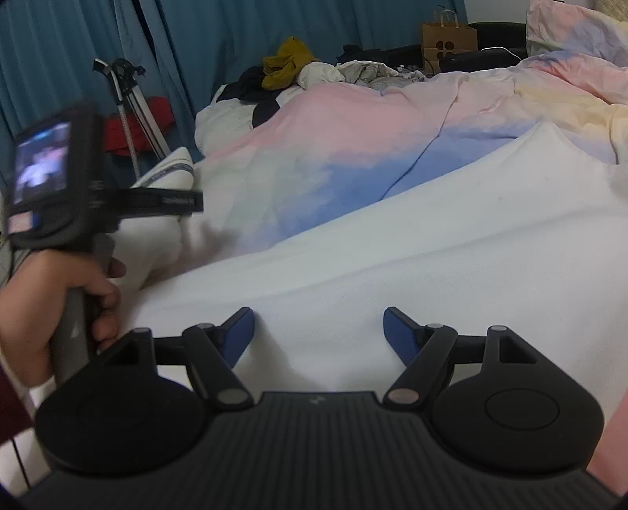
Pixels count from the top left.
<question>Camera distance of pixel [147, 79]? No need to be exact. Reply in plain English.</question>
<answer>About 1.2 metres from the camera.</answer>
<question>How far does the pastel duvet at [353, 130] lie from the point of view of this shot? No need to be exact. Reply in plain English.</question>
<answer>It's roughly 0.4 metres from the lens.</answer>
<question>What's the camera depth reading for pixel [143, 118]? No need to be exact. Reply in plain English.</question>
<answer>It's roughly 1.1 metres from the lens.</answer>
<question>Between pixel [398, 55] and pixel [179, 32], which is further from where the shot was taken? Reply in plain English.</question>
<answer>Pixel [398, 55], I'd say.</answer>
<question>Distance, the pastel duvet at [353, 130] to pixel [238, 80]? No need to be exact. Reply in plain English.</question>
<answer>I'd say 1.3 metres.</answer>
